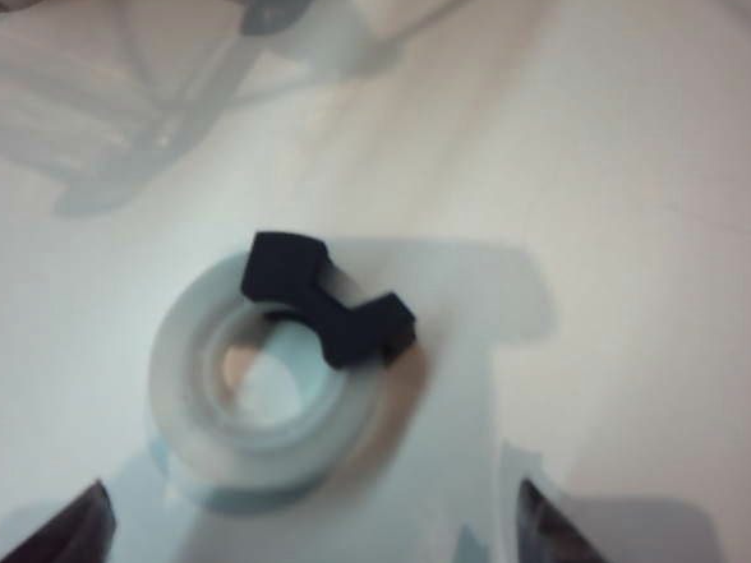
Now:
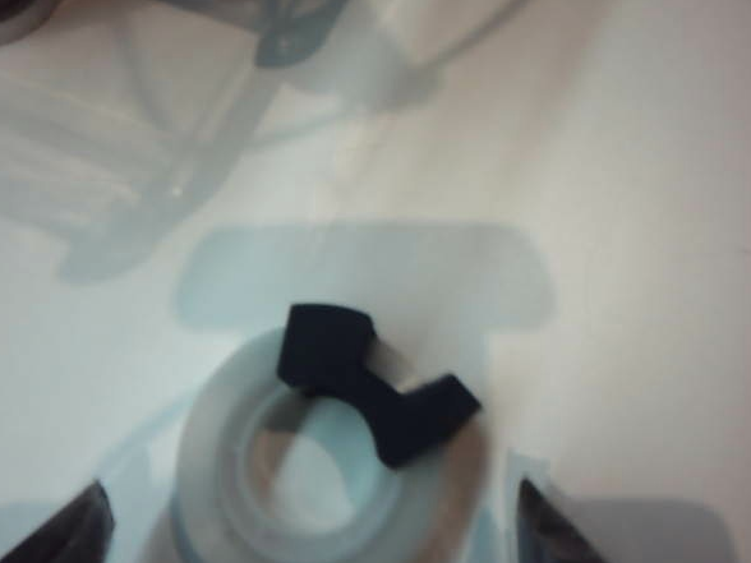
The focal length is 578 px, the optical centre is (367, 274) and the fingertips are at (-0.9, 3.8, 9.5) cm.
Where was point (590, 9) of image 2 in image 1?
out of view
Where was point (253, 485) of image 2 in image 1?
[217, 388]
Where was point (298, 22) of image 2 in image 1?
out of view
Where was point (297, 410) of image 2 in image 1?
[261, 330]
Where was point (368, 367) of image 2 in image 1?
[321, 285]
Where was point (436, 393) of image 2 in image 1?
[376, 306]
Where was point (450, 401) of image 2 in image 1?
[389, 315]
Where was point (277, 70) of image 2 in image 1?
[259, 38]
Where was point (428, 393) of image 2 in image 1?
[370, 307]
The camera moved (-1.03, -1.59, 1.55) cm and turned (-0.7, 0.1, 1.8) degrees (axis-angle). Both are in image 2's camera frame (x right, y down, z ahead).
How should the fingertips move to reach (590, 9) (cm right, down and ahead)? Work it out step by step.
Match in image 1: out of view, so can't triangulate
Depth by eye ~ 15.8 cm
Right of the camera = (x - centre x) * depth / focal length = (590 - 367) * 15.8 / 578 = 6.1 cm
Down from the camera = (y - centre y) * depth / focal length = (9 - 274) * 15.8 / 578 = -7.2 cm
Offset = (right, down, depth) - fingertips = (6.1, -7.2, 15.8) - (-0.9, 3.8, 9.5) = (7.0, -11.0, 6.3) cm
Would the fingertips close on that exact spot? no
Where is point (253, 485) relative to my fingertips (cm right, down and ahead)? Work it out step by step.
Match in image 1: (217, 388)
Lens distortion: small
Without the rotation = (217, 388) rotated by (0.7, -0.1, -1.8) degrees = (220, 385)
Parallax in y = 385 - 485 = -100 px
Pixels from centre = 385 - 274 = 111 px
Depth = (focal length * move down - pixels from centre * move ahead) / parallax = (578 * (-1.59) - 111 * 1.55) / (-100) = (-919.02 - 172.05) / (-100) = -1091.07 / (-100) = 10.9 cm
Right of the camera = (x - centre x) * depth / focal length = (253 - 367) * 10.9 / 578 = -2.1 cm
Down from the camera = (y - centre y) * depth / focal length = (485 - 274) * 10.9 / 578 = 4.0 cm
Offset = (right, down, depth) - fingertips = (-2.1, 4.0, 10.9) - (-0.9, 3.8, 9.5) = (-1.2, 0.2, 1.4) cm
Would the fingertips close on that exact spot? maybe
